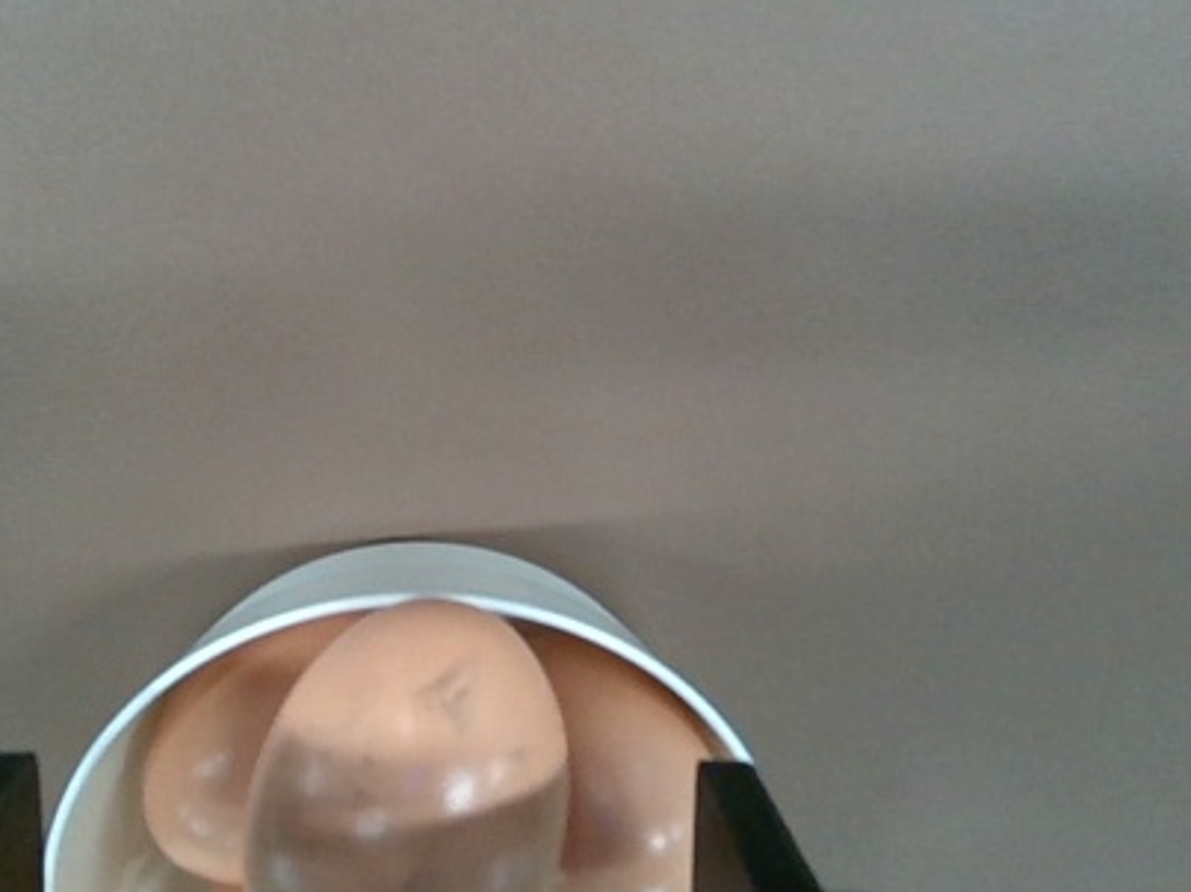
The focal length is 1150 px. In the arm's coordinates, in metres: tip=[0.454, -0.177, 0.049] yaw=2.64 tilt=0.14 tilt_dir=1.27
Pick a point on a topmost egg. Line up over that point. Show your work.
Topmost egg: at (406, 796)
Where the gripper would land: (378, 786)
Offset right in the image ≈ 0.004 m
Offset up in the image ≈ 0.009 m
Image right, in the arm's axes = (cos(yaw), sin(yaw)) = (cos(2.64), sin(2.64)) = (-0.877, 0.481)
Image up, in the arm's axes = (-sin(yaw), cos(yaw)) = (-0.481, -0.877)
Move = offset right · image right + offset up · image up = 0.004 · (-0.877, 0.481) + 0.009 · (-0.481, -0.877) = (-0.008, -0.006) m
Target = tip + move = (0.454, -0.177) + (-0.008, -0.006) = (0.446, -0.183) m
Length of the move = √((-0.008)² + (-0.006)²) = 0.010 m
Lined up to begin with (within 0.02 m)? 0.010 < 0.02, so yes
